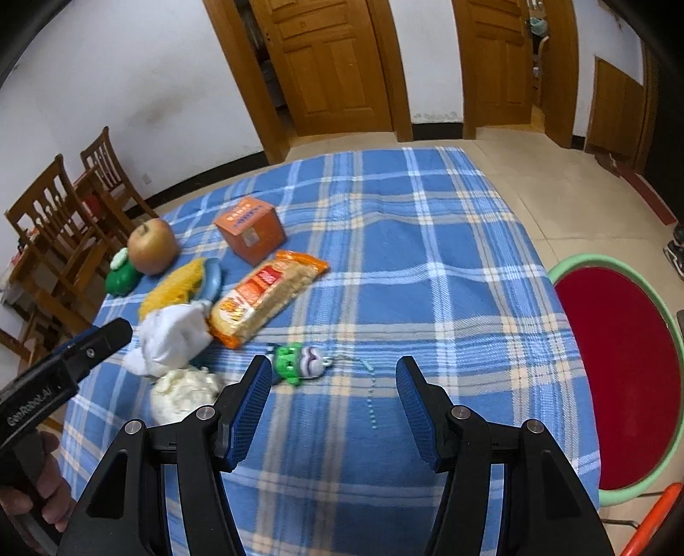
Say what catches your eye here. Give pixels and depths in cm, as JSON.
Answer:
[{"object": "white rolled towel", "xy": [171, 338], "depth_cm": 14.2}, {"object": "blue plaid cloth", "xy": [428, 265], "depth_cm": 19.1}, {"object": "green toy keychain", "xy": [299, 362], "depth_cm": 15.7}, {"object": "orange carton", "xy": [252, 229], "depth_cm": 21.6}, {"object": "apple", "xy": [152, 246], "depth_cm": 25.0}, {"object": "crumpled paper ball", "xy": [182, 396], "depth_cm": 12.9}]

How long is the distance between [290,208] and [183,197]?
6.818ft

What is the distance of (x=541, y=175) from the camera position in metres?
1.053

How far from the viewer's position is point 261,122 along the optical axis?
4.662ft

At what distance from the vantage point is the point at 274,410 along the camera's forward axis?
0.157 metres

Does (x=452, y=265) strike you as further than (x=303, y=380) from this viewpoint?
Yes

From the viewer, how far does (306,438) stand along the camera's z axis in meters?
0.142

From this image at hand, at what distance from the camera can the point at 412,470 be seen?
11.8 centimetres

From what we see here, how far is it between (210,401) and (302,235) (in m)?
0.170

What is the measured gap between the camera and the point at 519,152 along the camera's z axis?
1218 mm

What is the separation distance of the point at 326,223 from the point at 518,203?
3.824ft

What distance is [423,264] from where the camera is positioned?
0.194m

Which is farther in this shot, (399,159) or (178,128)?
(178,128)

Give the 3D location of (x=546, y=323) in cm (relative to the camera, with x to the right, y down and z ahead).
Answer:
(15.0, 2.2, 14.3)

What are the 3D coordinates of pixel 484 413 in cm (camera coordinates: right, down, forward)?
(8.7, 7.1, 12.5)

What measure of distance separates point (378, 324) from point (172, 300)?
6.75 inches

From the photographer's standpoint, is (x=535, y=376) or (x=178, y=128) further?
(x=178, y=128)

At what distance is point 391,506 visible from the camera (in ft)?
0.353
